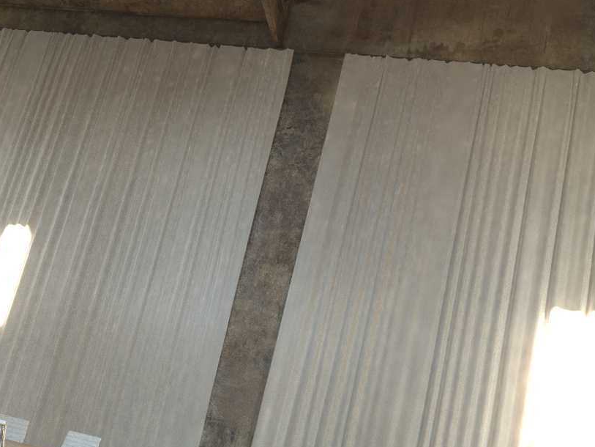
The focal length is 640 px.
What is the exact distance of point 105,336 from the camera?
11.0 meters

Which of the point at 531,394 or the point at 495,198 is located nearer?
the point at 531,394

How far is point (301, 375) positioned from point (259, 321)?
123cm

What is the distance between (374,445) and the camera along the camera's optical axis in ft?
31.7

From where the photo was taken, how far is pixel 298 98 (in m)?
12.5

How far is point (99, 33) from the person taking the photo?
1391 centimetres

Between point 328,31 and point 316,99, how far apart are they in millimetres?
1459

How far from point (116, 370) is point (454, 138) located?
708cm

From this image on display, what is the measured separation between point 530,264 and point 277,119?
5163mm

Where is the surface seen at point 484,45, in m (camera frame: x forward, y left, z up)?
(12.31, -3.36, 3.17)

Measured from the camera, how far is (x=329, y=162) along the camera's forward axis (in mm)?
11696

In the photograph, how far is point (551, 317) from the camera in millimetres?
9976

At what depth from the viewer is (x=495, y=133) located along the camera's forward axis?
1141cm

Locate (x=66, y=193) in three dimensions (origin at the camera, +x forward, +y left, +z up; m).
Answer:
(12.31, 4.40, 0.57)

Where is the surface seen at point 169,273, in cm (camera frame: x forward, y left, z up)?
(1134, 227, -88)

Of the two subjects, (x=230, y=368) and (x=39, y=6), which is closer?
(x=230, y=368)

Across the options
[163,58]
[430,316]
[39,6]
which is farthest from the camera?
[39,6]

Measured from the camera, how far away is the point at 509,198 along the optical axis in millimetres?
10940

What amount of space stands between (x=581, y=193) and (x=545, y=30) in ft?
10.8

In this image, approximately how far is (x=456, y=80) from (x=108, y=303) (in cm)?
730

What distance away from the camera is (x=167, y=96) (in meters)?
12.8

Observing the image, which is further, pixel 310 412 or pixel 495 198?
pixel 495 198

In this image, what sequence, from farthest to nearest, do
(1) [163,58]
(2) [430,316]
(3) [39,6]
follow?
(3) [39,6] → (1) [163,58] → (2) [430,316]
